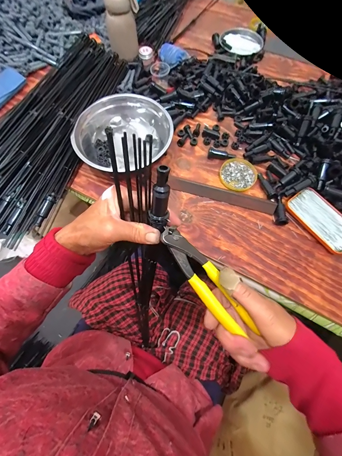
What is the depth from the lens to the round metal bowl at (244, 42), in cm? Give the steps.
Opposite edges: (219, 38), (264, 45)
Physical size across the view ≈ 14.7 cm
Apparent size = √((264 - 219)² + (45 - 38)²) = 46 px
Focal length ≈ 210 px
Depth = focal length · physical size / apparent size = 210 · 14.7 / 46 = 67.1 cm
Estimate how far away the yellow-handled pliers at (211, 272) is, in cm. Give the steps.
Opposite edges: (169, 226), (246, 337)
Physical size across the view ≈ 15.5 cm
Apparent size = √((246 - 169)² + (337 - 226)²) = 135 px
Depth = focal length · physical size / apparent size = 210 · 15.5 / 135 = 24.1 cm
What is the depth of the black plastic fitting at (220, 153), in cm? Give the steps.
Opposite edges: (207, 153), (235, 155)
Physical size across the view ≈ 6.9 cm
Apparent size = √((235 - 207)² + (155 - 153)²) = 28 px
Depth = focal length · physical size / apparent size = 210 · 6.9 / 28 = 51.8 cm
